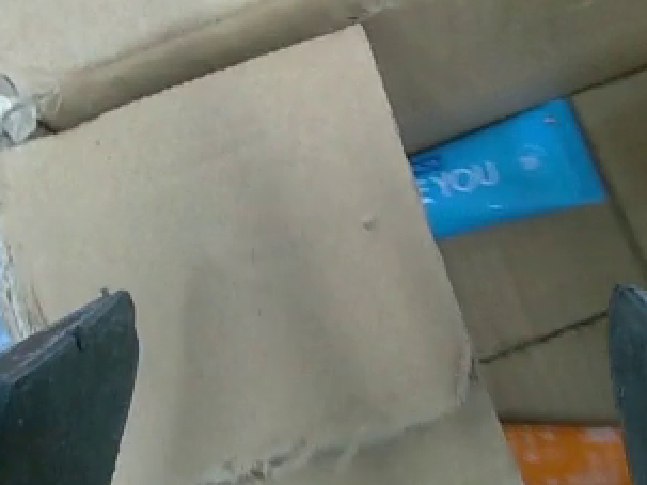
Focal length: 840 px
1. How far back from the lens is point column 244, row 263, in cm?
Point column 244, row 263 sits about 17.7 cm away.
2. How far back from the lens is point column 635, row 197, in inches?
About 13.5 in.
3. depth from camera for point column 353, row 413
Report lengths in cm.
Its depth is about 16.9 cm.
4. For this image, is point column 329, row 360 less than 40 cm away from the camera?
Yep
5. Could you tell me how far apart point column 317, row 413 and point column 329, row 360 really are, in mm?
Somewhere around 11 mm.
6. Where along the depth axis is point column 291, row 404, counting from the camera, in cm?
17.1 cm or so.
